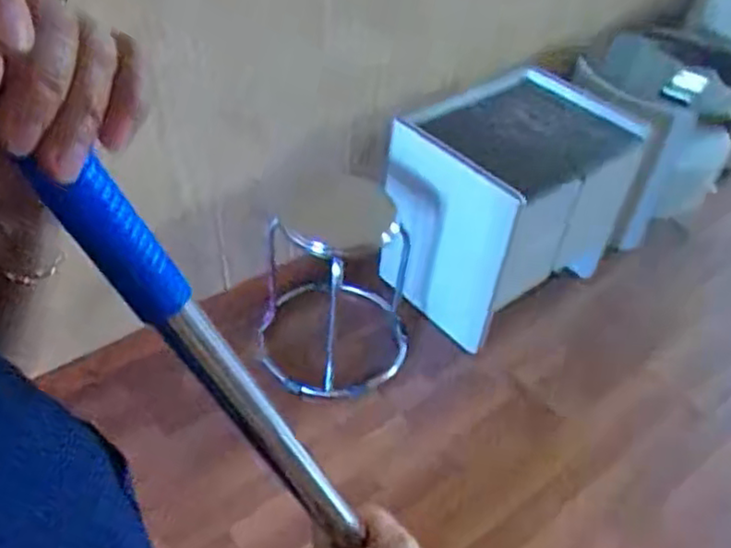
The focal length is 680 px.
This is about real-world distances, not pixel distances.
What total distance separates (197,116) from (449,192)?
1.860 ft

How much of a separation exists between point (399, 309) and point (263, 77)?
2.498ft

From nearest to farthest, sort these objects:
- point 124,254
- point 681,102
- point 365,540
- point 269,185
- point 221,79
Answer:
point 124,254 → point 365,540 → point 221,79 → point 269,185 → point 681,102

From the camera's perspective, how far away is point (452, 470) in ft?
4.839

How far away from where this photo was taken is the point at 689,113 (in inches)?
74.65

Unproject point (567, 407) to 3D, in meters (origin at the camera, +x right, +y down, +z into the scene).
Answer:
(0.469, 0.312, 1.607)

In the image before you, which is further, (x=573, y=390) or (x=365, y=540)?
(x=573, y=390)

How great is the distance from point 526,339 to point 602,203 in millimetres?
373

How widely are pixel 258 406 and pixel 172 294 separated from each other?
0.274ft

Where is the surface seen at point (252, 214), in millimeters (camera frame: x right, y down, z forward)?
(-260, -136, 1554)

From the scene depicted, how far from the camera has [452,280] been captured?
67.12 inches

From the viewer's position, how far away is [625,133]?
1.673 meters

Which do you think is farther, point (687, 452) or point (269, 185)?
point (687, 452)

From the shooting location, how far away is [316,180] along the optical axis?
1.477m

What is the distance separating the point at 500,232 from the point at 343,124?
44.2 centimetres

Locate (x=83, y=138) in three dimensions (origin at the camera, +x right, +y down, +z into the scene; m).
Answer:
(-0.100, -0.048, 0.237)

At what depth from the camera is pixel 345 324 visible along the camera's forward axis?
1720mm

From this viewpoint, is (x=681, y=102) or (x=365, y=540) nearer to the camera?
(x=365, y=540)

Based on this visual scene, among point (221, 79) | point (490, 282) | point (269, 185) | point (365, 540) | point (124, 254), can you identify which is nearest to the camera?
point (124, 254)

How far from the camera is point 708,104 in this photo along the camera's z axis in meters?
1.853

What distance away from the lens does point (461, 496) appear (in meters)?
1.461

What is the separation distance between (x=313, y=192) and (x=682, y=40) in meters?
1.338

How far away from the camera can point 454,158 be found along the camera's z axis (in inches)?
58.73
